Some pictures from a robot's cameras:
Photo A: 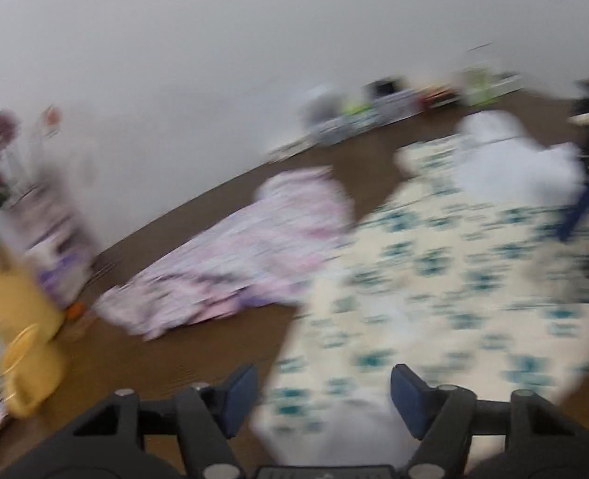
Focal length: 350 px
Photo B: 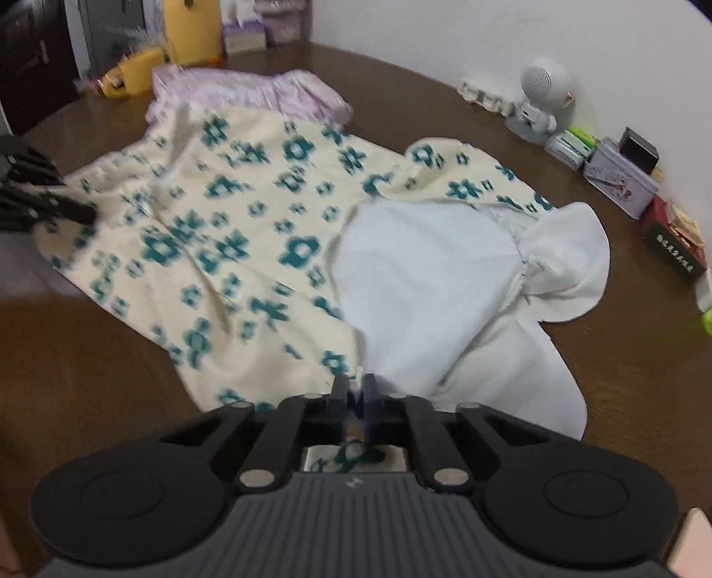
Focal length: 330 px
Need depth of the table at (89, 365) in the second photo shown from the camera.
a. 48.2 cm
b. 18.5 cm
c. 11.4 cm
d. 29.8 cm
b.
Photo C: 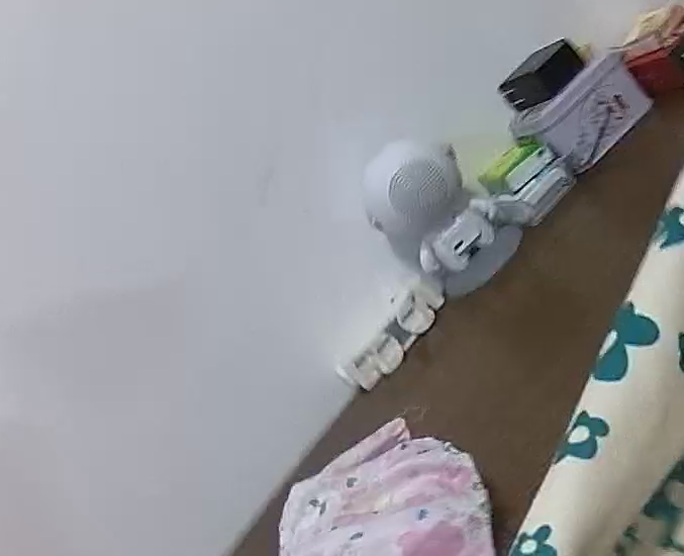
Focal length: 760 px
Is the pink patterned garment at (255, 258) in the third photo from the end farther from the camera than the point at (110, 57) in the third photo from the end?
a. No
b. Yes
a.
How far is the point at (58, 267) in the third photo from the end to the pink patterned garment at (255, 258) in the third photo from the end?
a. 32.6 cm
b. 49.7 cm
b.
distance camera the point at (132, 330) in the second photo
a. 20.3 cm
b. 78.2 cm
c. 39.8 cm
a.
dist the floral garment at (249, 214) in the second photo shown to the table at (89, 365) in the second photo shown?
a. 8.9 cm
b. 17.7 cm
b.
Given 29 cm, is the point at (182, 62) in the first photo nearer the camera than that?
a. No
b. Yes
a.
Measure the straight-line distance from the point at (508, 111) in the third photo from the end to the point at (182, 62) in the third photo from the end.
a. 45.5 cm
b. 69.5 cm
b.
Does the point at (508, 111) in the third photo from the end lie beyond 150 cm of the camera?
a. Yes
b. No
b.
